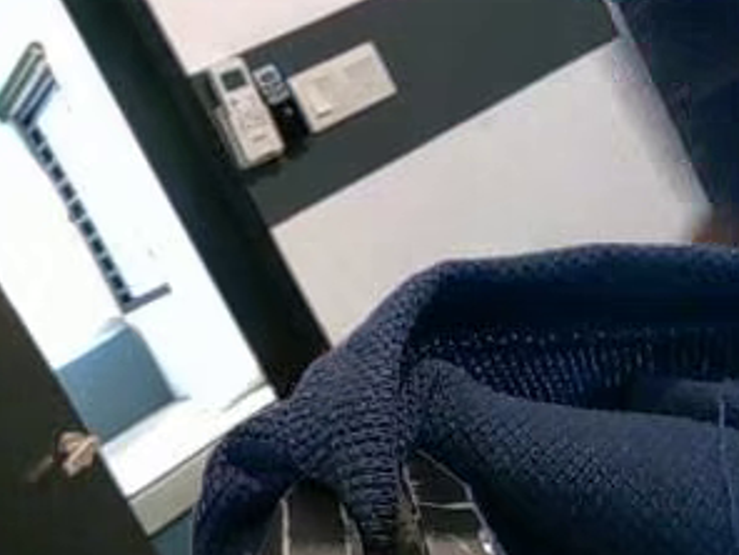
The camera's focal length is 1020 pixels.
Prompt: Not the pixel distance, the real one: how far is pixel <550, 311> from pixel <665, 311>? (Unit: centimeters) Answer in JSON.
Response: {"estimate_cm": 1.2}

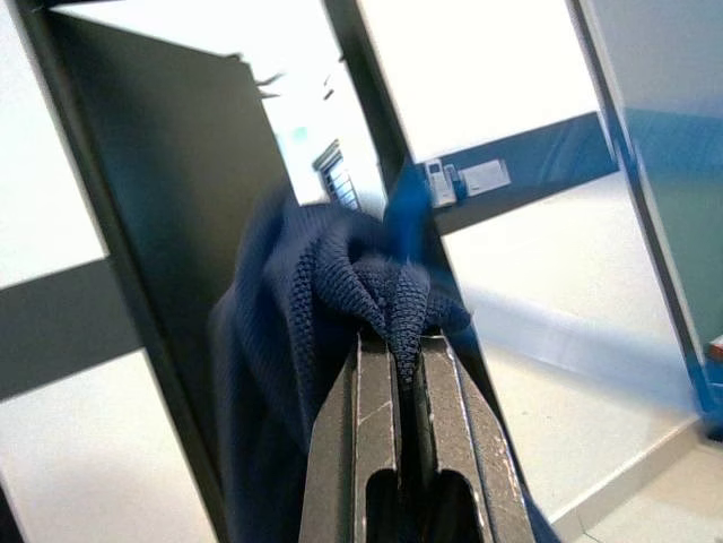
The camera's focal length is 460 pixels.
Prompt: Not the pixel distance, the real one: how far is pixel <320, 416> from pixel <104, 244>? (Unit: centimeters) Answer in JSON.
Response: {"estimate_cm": 104.3}

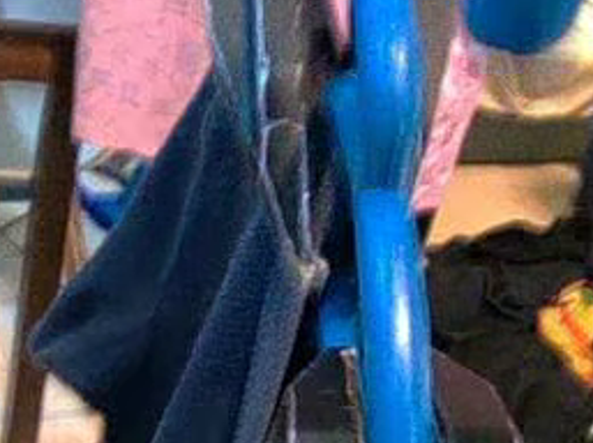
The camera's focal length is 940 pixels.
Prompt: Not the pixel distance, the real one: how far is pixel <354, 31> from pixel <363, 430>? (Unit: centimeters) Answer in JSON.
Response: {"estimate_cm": 4.4}

